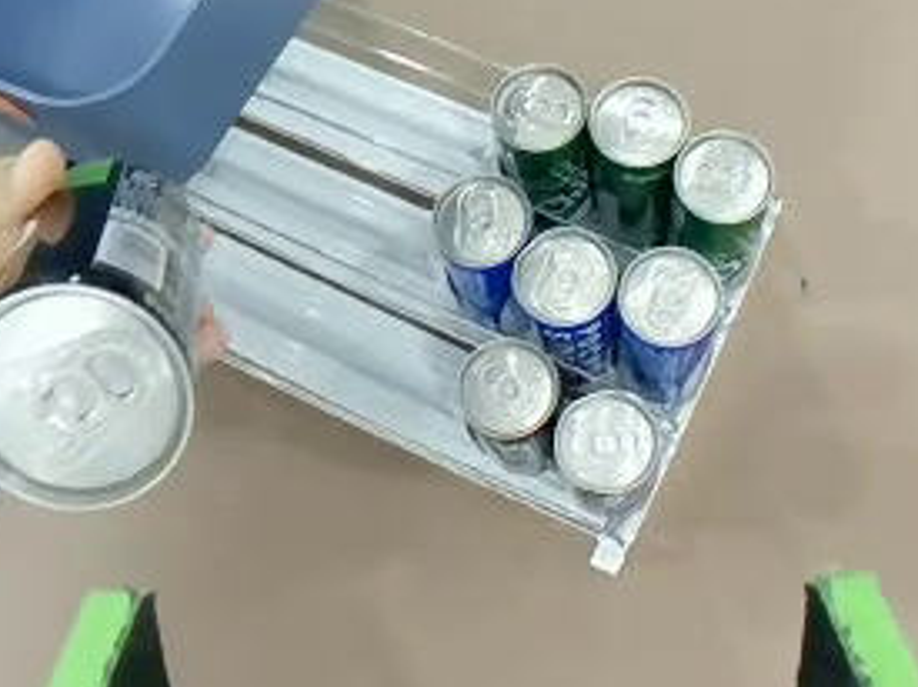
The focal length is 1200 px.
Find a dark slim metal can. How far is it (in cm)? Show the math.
Pixel: (542, 148)
Edges: (498, 149), (588, 141)
Apparent size = sqrt((588 - 498)^2 + (149 - 141)^2) = 90 px
Real size ≈ 4.7 cm
Depth = focal length * real size / apparent size = 1200 * 4.7 / 90 = 62.7 cm
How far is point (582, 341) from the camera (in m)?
0.61
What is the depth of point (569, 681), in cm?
66.1
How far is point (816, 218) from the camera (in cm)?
74.1
